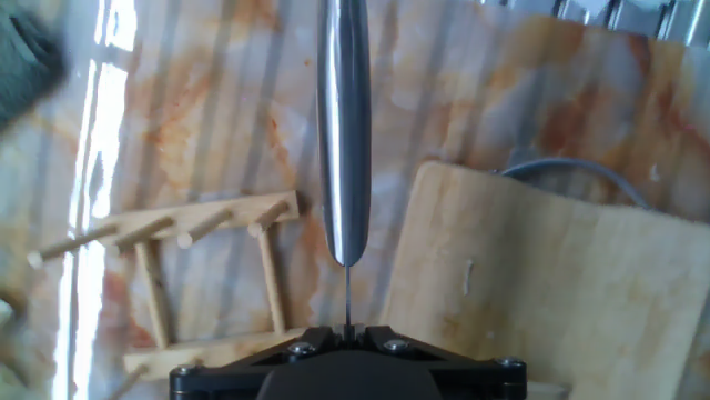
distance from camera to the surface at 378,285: 40 cm
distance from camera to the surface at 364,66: 15 cm
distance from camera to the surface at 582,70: 38 cm
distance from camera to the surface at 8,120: 38 cm
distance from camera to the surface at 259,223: 32 cm
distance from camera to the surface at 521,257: 38 cm
